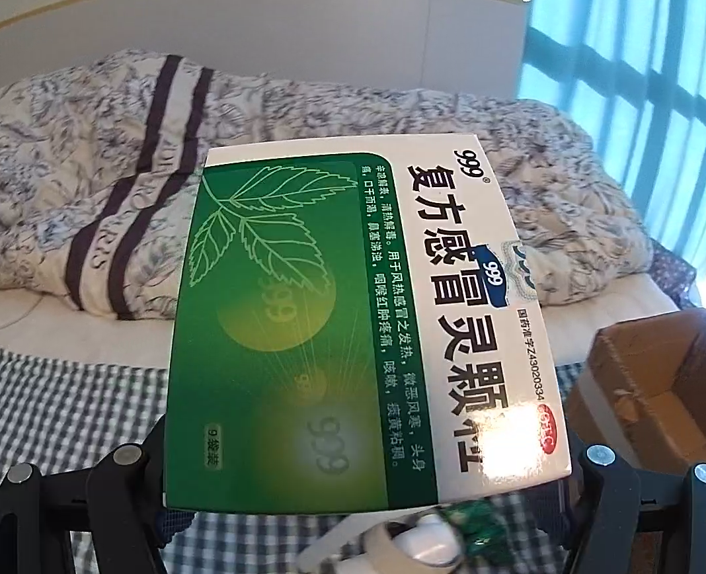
How far back from the lens is the point at x=417, y=394? Roughly is fine.

about 70 mm

How far back from the lens is the point at x=598, y=139? Roughly is fine.

about 1324 mm

How far back from the lens is the point at x=148, y=86? Roughly is fine.

about 719 mm

How far back from the lens is the point at x=199, y=438? Roughly is fine.

about 66 mm

How far back from the lens is the point at x=589, y=141? Roughly is fine.

about 850 mm

How far back from the lens is the point at x=350, y=360? Roughly is fine.

about 73 mm

